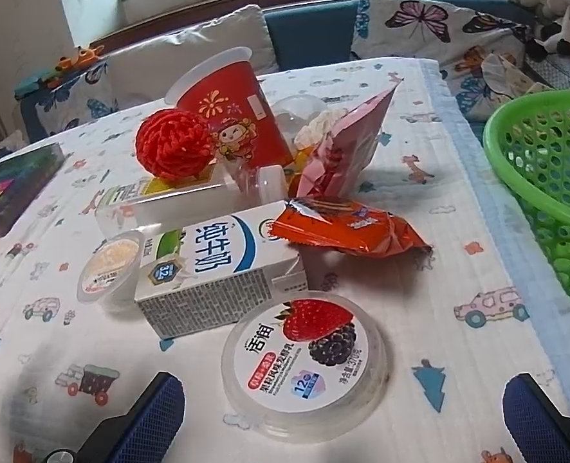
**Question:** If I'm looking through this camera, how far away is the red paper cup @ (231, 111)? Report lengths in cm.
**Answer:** 32.4 centimetres

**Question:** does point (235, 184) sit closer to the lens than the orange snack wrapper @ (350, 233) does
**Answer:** No

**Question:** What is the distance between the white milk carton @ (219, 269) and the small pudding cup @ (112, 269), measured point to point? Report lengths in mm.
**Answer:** 98 millimetres

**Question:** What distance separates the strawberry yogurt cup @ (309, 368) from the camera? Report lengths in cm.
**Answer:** 19.7 centimetres

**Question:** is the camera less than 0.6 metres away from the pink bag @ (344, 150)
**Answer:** Yes

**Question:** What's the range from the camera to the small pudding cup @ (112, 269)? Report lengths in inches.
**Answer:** 10.8 inches

